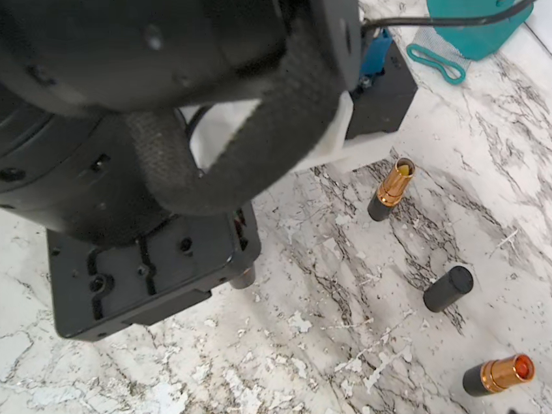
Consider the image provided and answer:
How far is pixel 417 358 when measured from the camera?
0.307 meters

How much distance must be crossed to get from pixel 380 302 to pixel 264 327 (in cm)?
8.6

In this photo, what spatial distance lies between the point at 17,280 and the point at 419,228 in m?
0.274

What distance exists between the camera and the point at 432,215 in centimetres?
36.1

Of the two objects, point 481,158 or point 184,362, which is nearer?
point 184,362

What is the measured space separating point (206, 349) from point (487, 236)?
0.794 ft

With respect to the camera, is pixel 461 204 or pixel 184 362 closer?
pixel 184 362

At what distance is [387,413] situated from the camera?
290 millimetres

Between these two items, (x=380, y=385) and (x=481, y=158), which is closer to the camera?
(x=380, y=385)

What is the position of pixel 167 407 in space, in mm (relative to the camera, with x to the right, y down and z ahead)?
(-59, 110, 283)

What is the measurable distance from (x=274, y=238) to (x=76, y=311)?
174 millimetres

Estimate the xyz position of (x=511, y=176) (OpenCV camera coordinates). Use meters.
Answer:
(0.231, -0.028, 0.390)

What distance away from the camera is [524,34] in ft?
1.624

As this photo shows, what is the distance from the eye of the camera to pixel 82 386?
0.285 metres

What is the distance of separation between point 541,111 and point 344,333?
0.332 metres

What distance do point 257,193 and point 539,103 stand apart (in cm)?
47.8

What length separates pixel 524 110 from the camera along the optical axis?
1.426 feet

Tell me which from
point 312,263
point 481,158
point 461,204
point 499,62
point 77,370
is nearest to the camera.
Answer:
point 77,370

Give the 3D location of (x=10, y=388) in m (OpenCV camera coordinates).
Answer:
(-0.138, 0.092, 0.283)

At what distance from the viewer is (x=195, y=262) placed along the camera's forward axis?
16.4 centimetres

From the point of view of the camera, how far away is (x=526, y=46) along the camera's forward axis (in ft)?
1.586

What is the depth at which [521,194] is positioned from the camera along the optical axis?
0.383 meters

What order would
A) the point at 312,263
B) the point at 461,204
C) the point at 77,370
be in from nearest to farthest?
the point at 77,370 → the point at 312,263 → the point at 461,204
